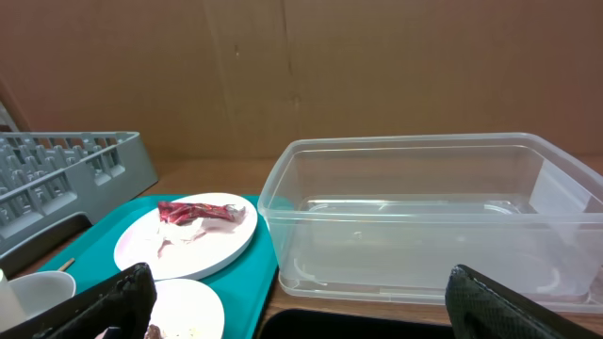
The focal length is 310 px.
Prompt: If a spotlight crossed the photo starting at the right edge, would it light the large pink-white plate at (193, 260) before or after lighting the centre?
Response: after

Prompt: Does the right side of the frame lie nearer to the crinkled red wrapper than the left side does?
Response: no

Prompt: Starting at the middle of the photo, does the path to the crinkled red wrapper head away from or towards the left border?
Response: towards

